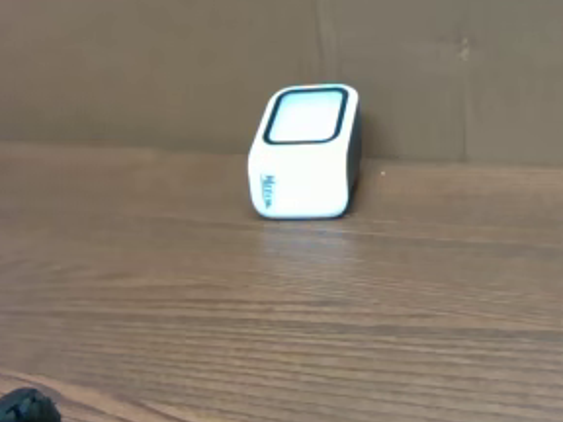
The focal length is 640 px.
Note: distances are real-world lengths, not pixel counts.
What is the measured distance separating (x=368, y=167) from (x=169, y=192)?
20.8cm

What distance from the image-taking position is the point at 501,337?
0.38 metres

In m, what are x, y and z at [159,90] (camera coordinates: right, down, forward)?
(-0.146, -0.148, 0.797)

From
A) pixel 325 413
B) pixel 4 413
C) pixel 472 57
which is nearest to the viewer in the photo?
pixel 4 413

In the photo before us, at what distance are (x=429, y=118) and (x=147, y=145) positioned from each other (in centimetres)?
39.0

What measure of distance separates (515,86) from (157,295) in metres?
0.37

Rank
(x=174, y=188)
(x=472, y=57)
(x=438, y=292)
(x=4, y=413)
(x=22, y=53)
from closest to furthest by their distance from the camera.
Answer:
(x=4, y=413) < (x=438, y=292) < (x=472, y=57) < (x=174, y=188) < (x=22, y=53)

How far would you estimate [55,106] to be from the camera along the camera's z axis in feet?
3.00

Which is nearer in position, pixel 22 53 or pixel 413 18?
pixel 413 18

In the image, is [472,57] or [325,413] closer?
[325,413]

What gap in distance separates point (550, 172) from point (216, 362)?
1.175ft

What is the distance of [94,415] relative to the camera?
1.278 ft

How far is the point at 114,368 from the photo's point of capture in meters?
0.43

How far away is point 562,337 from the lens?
0.37m

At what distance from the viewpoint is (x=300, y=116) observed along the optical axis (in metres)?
0.59

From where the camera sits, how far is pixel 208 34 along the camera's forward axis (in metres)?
0.72

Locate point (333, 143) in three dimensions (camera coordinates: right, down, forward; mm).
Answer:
(47, -59, 550)

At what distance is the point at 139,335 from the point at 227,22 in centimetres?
38.2

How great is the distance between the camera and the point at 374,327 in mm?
413

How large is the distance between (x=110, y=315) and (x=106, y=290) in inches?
1.62

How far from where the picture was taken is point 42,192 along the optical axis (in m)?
0.74

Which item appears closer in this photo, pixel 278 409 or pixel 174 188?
pixel 278 409

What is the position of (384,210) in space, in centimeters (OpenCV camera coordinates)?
(9.3, -0.1, 56.1)
